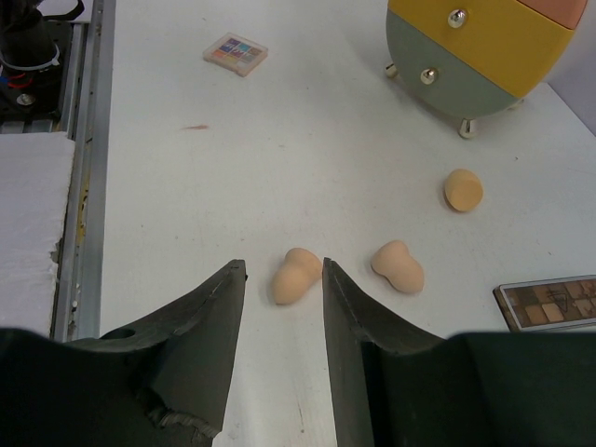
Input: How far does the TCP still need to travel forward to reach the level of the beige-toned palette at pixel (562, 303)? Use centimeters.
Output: Looks like 10.0 centimeters.
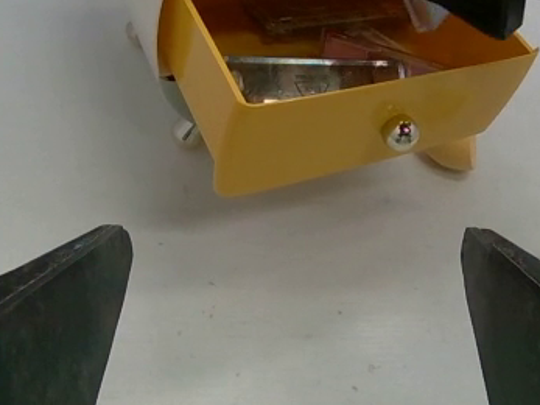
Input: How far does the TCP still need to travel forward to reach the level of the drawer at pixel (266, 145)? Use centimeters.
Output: Looks like 14.5 centimeters.
